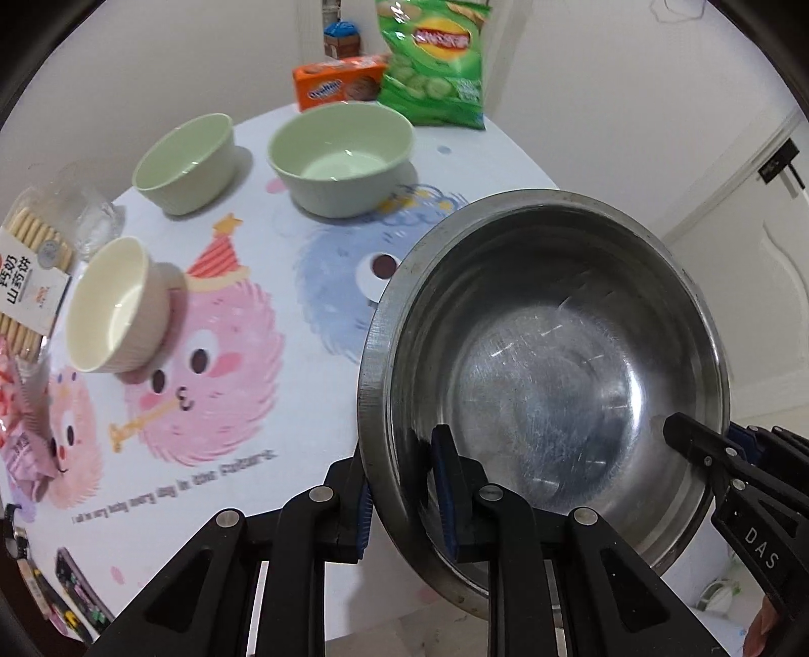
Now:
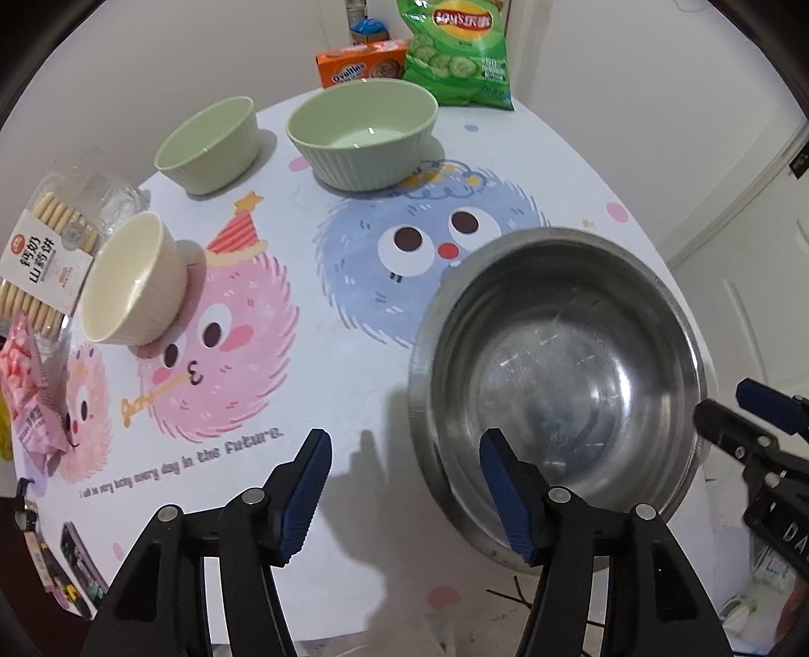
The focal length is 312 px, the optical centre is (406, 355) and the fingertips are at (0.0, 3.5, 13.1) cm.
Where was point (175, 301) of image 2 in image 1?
[160, 327]
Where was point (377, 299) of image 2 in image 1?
[358, 326]
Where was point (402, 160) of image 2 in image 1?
[378, 187]
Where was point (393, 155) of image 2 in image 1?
[373, 186]
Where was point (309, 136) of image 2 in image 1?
[288, 160]
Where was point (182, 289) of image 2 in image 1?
[166, 314]
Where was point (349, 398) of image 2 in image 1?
[338, 421]
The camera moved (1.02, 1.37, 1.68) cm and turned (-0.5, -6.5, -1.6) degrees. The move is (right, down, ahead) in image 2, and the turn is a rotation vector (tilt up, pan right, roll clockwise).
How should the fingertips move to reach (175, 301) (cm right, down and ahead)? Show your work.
Match in image 1: (160, 327)
Lens distortion: too large to triangulate
Depth by eye ≈ 18.7 cm
Right of the camera ≈ -17.6 cm
Down from the camera ≈ -4.1 cm
Offset = (right, down, depth) - fingertips = (-17.6, -4.1, 18.7) - (0.0, 3.5, 13.1) = (-17.6, -7.6, 5.6) cm
Is that point where the fingertips would close? no
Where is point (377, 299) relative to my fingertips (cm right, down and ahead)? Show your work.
Match in image 1: (358, 326)
Lens distortion: small
Corrected for the turn = (358, 326) rotated by (0.5, 6.5, 1.6) degrees = (395, 323)
Shift in y = 323 - 299 = 24 px
Pixels from centre = 323 - 355 = -32 px
Depth = (focal length × move down - pixels from centre × move ahead) / shift = (312 × 1.37 - (-32) × 1.68) / 24 = (427.44 - (-53.76)) / 24 = 481.2 / 24 = 20.1 cm
Right of the camera = (x - centre x) × depth / focal length = (377 - 406) × 20.1 / 312 = -1.9 cm
Down from the camera = (y - centre y) × depth / focal length = (299 - 355) × 20.1 / 312 = -3.6 cm
Offset = (right, down, depth) - fingertips = (-1.9, -3.6, 20.1) - (0.0, 3.5, 13.1) = (-1.9, -7.1, 7.0) cm
Is that point where the fingertips would close? no
